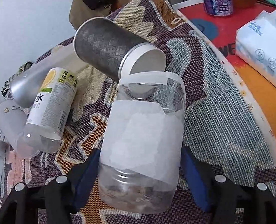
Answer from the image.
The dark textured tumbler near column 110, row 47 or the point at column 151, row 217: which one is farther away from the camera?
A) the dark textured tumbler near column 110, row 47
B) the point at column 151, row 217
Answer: A
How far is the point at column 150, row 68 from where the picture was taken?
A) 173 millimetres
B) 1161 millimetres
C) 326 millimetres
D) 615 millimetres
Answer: A
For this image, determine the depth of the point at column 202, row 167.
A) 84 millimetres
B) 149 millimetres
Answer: A
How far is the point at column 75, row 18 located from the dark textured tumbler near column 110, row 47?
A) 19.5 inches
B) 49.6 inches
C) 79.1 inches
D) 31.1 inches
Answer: D
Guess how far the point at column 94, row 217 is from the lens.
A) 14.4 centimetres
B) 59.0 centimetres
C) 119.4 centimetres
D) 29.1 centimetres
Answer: A
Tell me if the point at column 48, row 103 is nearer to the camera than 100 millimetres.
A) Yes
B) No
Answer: B
